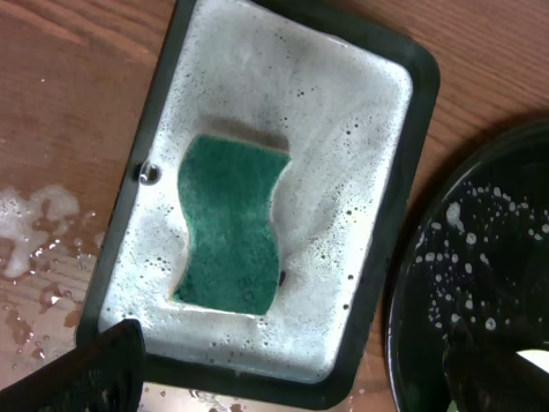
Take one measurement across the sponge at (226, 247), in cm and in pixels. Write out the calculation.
Real size: about 11.3 cm
Edge pixels: (221, 309), (236, 141)
Apparent size = sqrt((236 - 221)^2 + (309 - 141)^2) = 169 px
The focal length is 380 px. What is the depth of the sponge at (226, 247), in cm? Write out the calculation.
Distance from the camera = focal length * real size / apparent size = 380 * 11.3 / 169 = 25.4 cm
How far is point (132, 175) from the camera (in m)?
0.246
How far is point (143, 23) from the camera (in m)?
0.261
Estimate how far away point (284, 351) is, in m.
0.280
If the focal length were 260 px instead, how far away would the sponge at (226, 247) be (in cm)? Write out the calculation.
Distance from the camera = focal length * real size / apparent size = 260 * 11.3 / 169 = 17.4 cm
